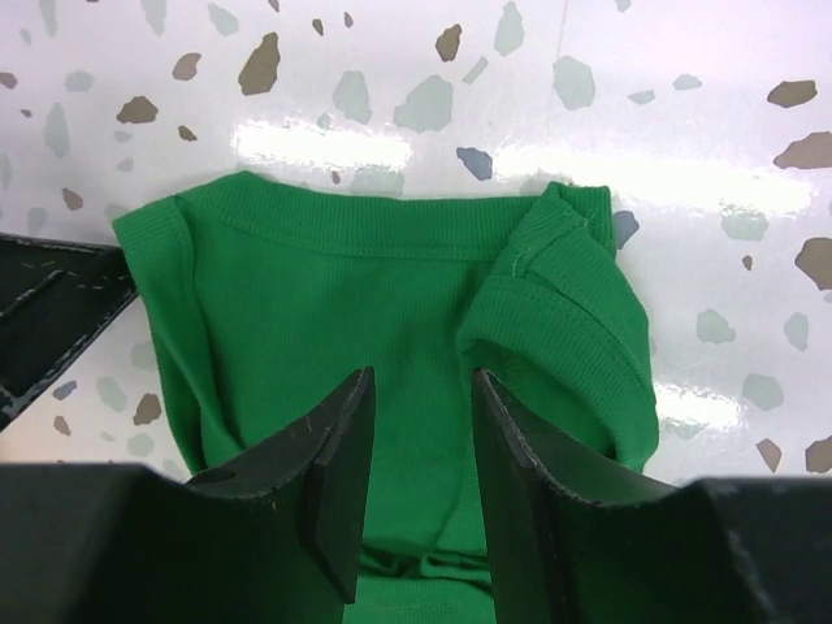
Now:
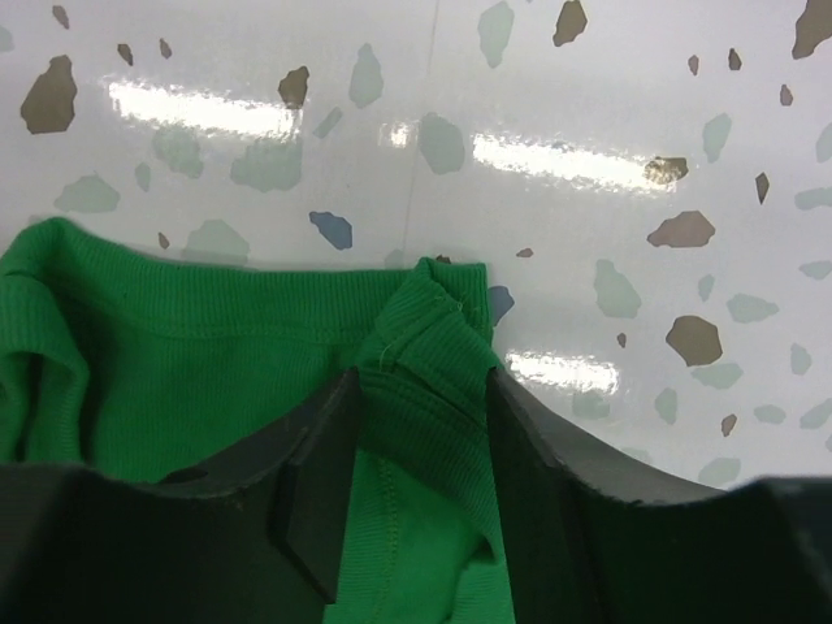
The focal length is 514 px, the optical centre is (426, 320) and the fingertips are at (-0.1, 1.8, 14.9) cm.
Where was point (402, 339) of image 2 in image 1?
[533, 250]
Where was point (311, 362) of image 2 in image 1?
[451, 275]
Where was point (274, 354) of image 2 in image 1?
[423, 270]
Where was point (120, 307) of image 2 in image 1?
[294, 234]
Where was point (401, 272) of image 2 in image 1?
[534, 197]
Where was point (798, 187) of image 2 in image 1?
out of view
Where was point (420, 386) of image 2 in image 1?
[549, 289]
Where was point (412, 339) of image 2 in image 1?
[542, 250]
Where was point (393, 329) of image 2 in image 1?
[525, 241]
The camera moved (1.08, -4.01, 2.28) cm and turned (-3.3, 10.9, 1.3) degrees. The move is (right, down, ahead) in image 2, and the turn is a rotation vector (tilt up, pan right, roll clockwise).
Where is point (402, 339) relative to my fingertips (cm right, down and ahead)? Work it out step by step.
Match in image 1: (533, 250)
Lens distortion: small
Without the rotation = (533, 250) rotated by (3.3, -10.9, -1.3) degrees = (432, 220)
Disparity in y = 220 - 339 = -119 px
Pixels from centre = 220 - 320 = -100 px
Depth = (focal length * move down - pixels from centre * move ahead) / disparity = (514 * (-4.01) - (-100) * 2.28) / (-119) = (-2061.14 - (-228)) / (-119) = -1833.14 / (-119) = 15.4 cm
Right of the camera = (x - centre x) * depth / focal length = (402 - 426) * 15.4 / 514 = -0.7 cm
Down from the camera = (y - centre y) * depth / focal length = (339 - 320) * 15.4 / 514 = 0.6 cm
From the fingertips = (right, down, depth) - fingertips = (-0.7, 0.6, 15.4) - (-0.1, 1.8, 14.9) = (-0.6, -1.2, 0.5) cm
If I closed now, would that point be between the fingertips? maybe
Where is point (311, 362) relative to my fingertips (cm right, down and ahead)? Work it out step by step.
Match in image 1: (451, 275)
Lens distortion: small
Without the rotation = (451, 275) rotated by (3.3, -10.9, -1.3) degrees = (351, 245)
Disparity in y = 245 - 362 = -117 px
Pixels from centre = 245 - 320 = -75 px
Depth = (focal length * move down - pixels from centre * move ahead) / disparity = (514 * (-4.01) - (-75) * 2.28) / (-117) = (-2061.14 - (-171)) / (-117) = -1890.14 / (-117) = 16.2 cm
Right of the camera = (x - centre x) * depth / focal length = (311 - 426) * 16.2 / 514 = -3.6 cm
Down from the camera = (y - centre y) * depth / focal length = (362 - 320) * 16.2 / 514 = 1.3 cm
From the fingertips = (right, down, depth) - fingertips = (-3.6, 1.3, 16.2) - (-0.1, 1.8, 14.9) = (-3.5, -0.5, 1.3) cm
If I closed now, would that point be between the fingertips? maybe
